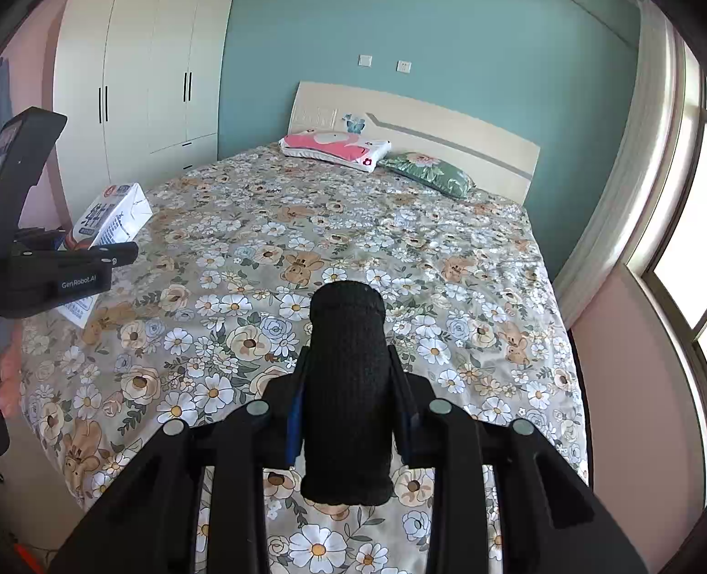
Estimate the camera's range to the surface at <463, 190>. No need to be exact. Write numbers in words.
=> one hundred forty-four centimetres
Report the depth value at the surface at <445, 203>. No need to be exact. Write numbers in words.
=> one hundred thirty-seven centimetres
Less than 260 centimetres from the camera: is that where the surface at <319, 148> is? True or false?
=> true
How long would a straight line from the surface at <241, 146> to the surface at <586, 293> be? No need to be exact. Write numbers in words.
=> two hundred ninety-eight centimetres
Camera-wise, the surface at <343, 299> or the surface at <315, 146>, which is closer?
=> the surface at <343, 299>
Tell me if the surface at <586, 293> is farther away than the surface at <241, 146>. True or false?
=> false
